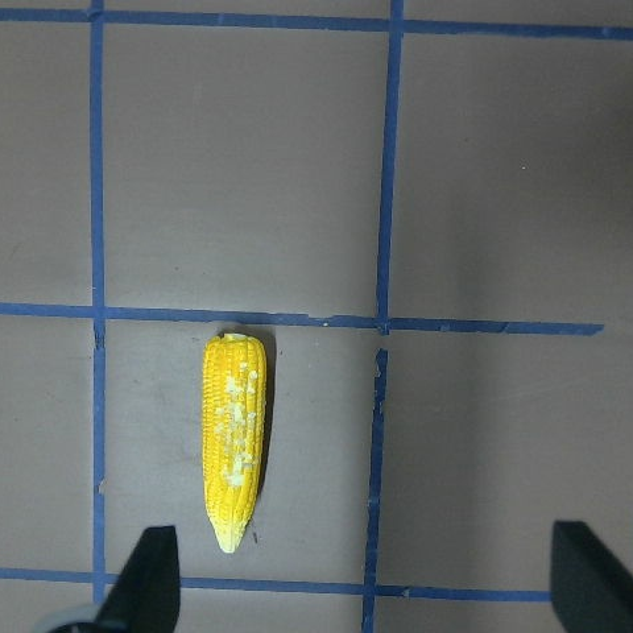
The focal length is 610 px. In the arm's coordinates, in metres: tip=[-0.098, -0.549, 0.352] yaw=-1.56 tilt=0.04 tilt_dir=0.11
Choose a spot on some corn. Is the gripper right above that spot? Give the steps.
Corn: at (234, 359)
Spot straight below the gripper: (332, 357)
Error right in the picture ≈ -0.077 m
Error up in the picture ≈ 0.006 m
Picture right, in the arm's axes = (cos(yaw), sin(yaw)) = (cos(-1.56), sin(-1.56)) = (0.011, -1.000)
Picture up, in the arm's axes = (-sin(yaw), cos(yaw)) = (1.000, 0.011)
Move = error right · picture right + error up · picture up = -0.077 · (0.011, -1.000) + 0.006 · (1.000, 0.011) = (0.005, 0.077) m
Target = tip + move = (-0.098, -0.549) + (0.005, 0.077) = (-0.093, -0.472) m
Length of the move = √(0.005² + 0.077²) = 0.077 m
Lined up (within 0.02 m)? 0.077 ≥ 0.02, so no
